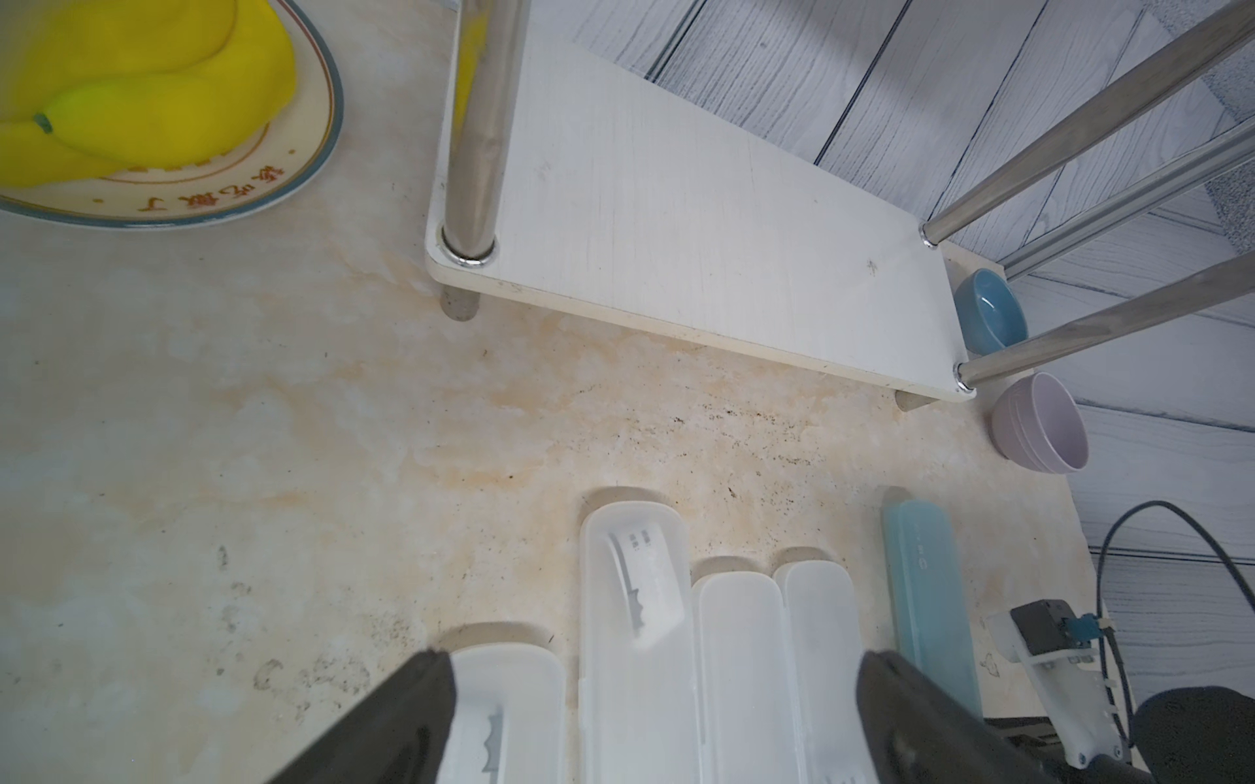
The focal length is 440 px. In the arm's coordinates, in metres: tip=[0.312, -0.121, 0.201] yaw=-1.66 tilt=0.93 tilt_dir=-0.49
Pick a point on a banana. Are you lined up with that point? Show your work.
Banana: at (159, 121)
Spot straight below the gripper: (491, 621)
Error right in the picture ≈ -0.178 m
Error up in the picture ≈ 0.201 m
Picture right, in the arm's axes = (cos(yaw), sin(yaw)) = (cos(-1.66), sin(-1.66)) = (-0.089, -0.996)
Picture up, in the arm's axes = (-sin(yaw), cos(yaw)) = (0.996, -0.089)
Move = error right * picture right + error up * picture up = -0.178 * (-0.089, -0.996) + 0.201 * (0.996, -0.089) = (0.216, 0.159) m
New position = tip + move = (0.312, -0.121) + (0.216, 0.159) = (0.528, 0.038) m
Length of the move = sqrt(0.216^2 + 0.159^2) = 0.268 m
Lined up (within 0.02 m)? 0.268 >= 0.02, so no
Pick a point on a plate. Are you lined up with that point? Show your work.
Plate: at (229, 186)
Spot straight below the gripper: (491, 621)
Error right in the picture ≈ -0.166 m
Error up in the picture ≈ 0.210 m
Picture right, in the arm's axes = (cos(yaw), sin(yaw)) = (cos(-1.66), sin(-1.66)) = (-0.089, -0.996)
Picture up, in the arm's axes = (-sin(yaw), cos(yaw)) = (0.996, -0.089)
Move = error right * picture right + error up * picture up = -0.166 * (-0.089, -0.996) + 0.210 * (0.996, -0.089) = (0.224, 0.147) m
New position = tip + move = (0.312, -0.121) + (0.224, 0.147) = (0.536, 0.026) m
Length of the move = sqrt(0.224^2 + 0.147^2) = 0.268 m
Lined up (within 0.02 m)? 0.268 >= 0.02, so no
